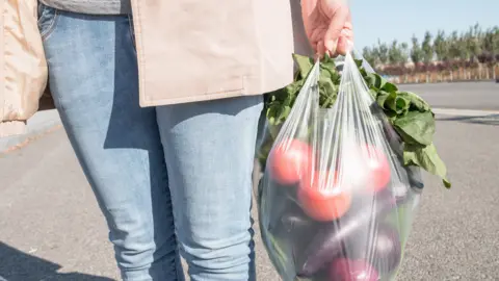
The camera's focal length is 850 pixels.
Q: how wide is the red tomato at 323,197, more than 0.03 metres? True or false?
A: true
